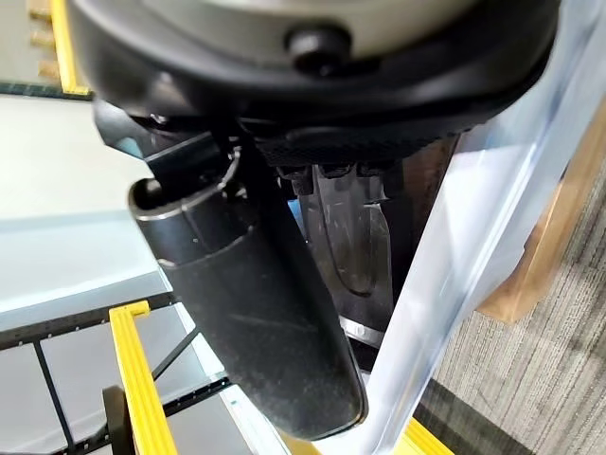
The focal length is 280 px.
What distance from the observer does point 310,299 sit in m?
0.068

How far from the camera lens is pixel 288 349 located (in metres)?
0.069

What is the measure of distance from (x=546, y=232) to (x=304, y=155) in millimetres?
391

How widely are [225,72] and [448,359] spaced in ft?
2.671

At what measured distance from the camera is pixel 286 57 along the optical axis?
43 mm

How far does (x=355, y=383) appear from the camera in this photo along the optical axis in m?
0.086

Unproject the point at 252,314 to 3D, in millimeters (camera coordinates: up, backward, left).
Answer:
(-17, -63, 11)

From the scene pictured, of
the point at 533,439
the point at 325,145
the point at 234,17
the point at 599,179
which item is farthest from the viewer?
the point at 533,439

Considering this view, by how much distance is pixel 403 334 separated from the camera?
0.472 feet

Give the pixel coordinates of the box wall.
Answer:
[454,257]

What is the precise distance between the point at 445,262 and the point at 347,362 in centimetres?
6.3

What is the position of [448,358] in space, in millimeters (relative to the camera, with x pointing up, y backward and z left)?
(-298, -693, -354)

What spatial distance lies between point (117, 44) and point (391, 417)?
0.209 meters

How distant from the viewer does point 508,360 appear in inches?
22.95

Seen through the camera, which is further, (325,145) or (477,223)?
(477,223)

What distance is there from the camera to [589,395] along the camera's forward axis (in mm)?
486

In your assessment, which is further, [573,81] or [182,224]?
[573,81]

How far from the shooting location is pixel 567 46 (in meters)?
0.101
